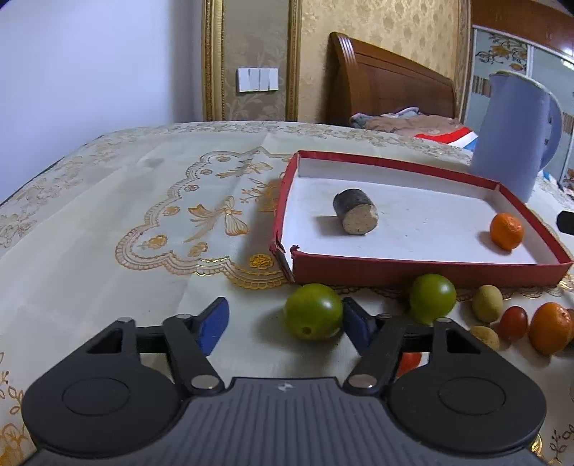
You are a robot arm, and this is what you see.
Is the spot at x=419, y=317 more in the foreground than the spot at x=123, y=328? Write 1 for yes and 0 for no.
0
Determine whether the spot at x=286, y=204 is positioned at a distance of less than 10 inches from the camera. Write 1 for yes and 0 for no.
1
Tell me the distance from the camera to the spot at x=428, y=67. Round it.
59 inches
